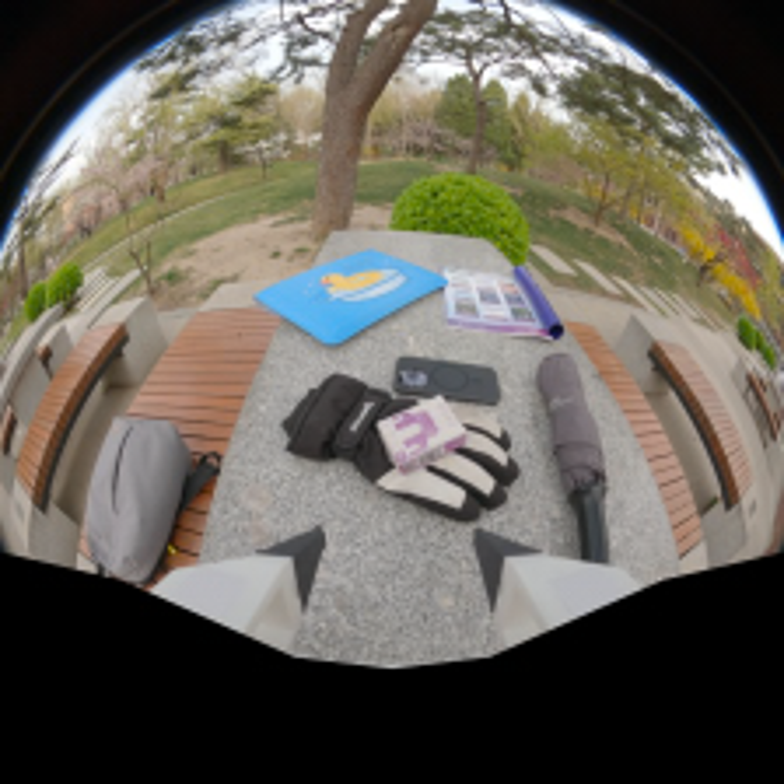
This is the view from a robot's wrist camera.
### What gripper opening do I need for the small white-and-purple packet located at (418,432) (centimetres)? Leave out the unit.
7.3

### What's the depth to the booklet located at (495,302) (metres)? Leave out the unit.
0.600

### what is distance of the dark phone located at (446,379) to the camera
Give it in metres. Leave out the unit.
0.416

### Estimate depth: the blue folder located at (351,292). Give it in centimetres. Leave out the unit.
55.0

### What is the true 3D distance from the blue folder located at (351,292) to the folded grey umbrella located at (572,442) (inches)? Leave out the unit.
17.7

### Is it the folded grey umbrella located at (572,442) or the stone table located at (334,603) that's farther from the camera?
folded grey umbrella

